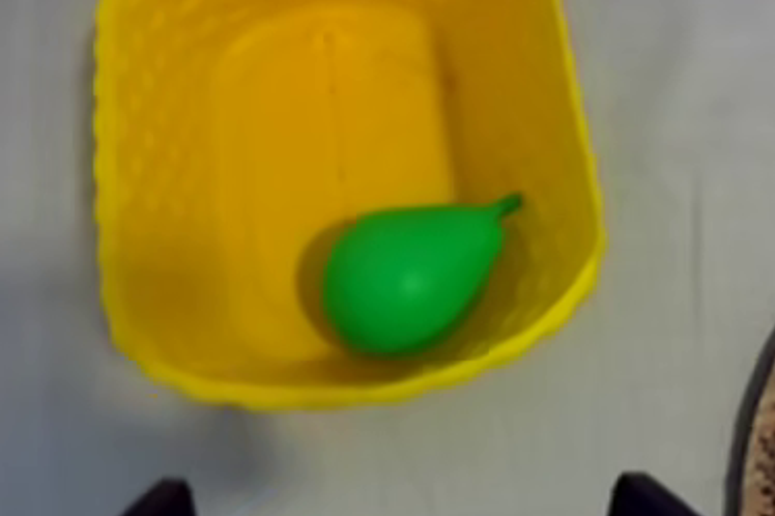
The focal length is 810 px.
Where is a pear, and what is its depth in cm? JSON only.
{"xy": [409, 276], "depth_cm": 33.7}
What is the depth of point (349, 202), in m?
0.401
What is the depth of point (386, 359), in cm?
34.9
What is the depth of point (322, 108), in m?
0.404
